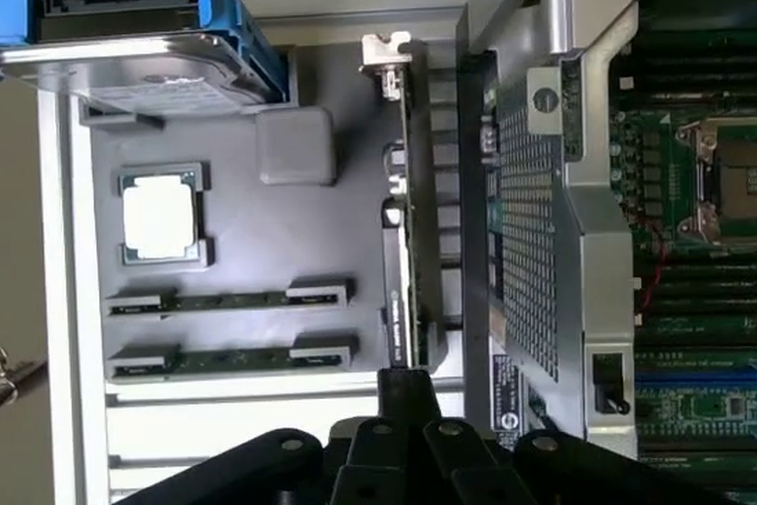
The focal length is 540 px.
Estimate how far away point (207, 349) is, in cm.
34.3
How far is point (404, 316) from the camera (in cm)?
26.7
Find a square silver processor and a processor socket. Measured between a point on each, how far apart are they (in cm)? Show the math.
Square silver processor: at (160, 195), depth: about 33.1 cm
Processor socket: at (748, 171), depth: about 32.4 cm
Gap across the image: about 35.6 cm
Depth gap = 33.1 - 32.4 = 0.7 cm
Total distance = sqrt(gap across the image^2 + depth gap^2) = sqrt(35.6^2 + 0.7^2) = 35.6 cm
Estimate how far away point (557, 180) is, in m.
0.198
